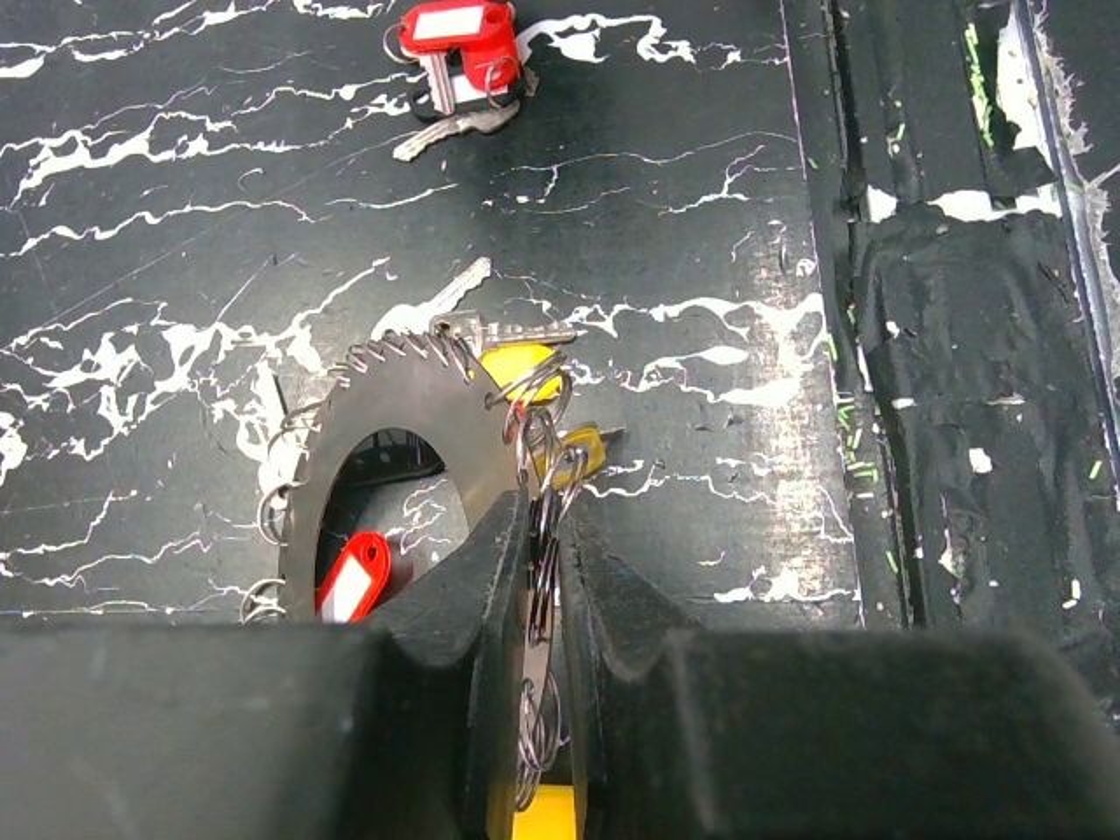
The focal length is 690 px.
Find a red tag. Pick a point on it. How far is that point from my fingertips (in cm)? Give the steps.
Where the fingertips would meet: at (539, 512), depth ≈ 14.9 cm
Red tag: at (356, 581), depth ≈ 23.0 cm
Ahead = object depth − fingertip depth = 23.0 − 14.9 = 8.1 cm
Right of the fingertips ≈ -6.2 cm
Down from the fingertips ≈ 3.4 cm
Straight-line distance = √(ahead² + right² + down²) = √(8.1² + (-6.2)² + 3.4²) = 10.8 cm
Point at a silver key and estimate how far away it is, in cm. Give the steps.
Pixel: (487, 121)
Edge pixels: (395, 151), (519, 107)
Apparent size = √((519 − 395)² + (151 − 107)²) = 132 px
Real size ≈ 5.2 cm
Depth = focal length × real size ÷ apparent size = 690 × 5.2 ÷ 132 = 27.2 cm
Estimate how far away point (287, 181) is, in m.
0.278
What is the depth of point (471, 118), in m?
0.269
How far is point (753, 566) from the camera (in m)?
0.220
